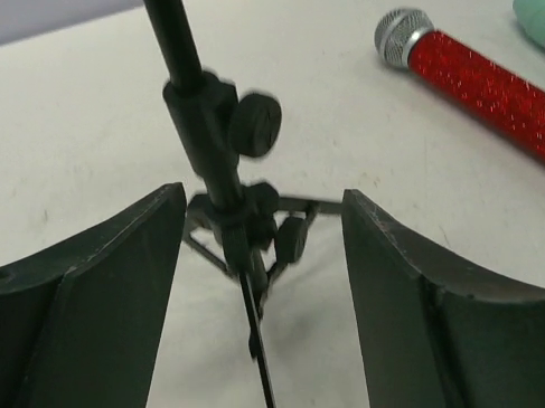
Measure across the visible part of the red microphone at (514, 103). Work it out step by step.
True span ≈ 4.0 cm
Edges: (496, 131), (528, 83)
Span in the image = √((528 − 496)² + (131 − 83)²) = 58 px
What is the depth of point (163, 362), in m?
0.241
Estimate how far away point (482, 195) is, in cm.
29.1
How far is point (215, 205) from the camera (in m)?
0.179
